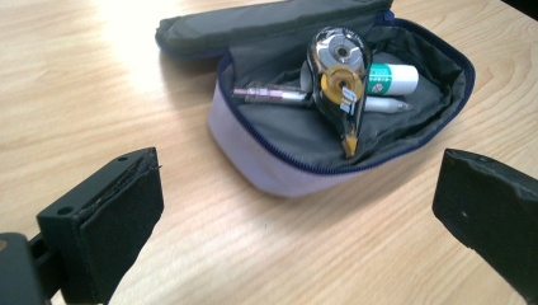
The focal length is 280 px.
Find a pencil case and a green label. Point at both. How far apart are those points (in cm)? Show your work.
Pencil case: at (269, 23), depth ≈ 20.8 cm
Green label: at (380, 78), depth ≈ 22.4 cm
Difference across the image ≈ 9.7 cm
Depth difference = 22.4 - 20.8 = 1.6 cm
Straight-line distance = sqrt(difference across the image^2 + depth difference^2) = sqrt(9.7^2 + 1.6^2) = 9.8 cm
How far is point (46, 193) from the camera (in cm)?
15.9
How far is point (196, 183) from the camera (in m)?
0.177
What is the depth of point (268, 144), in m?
0.144
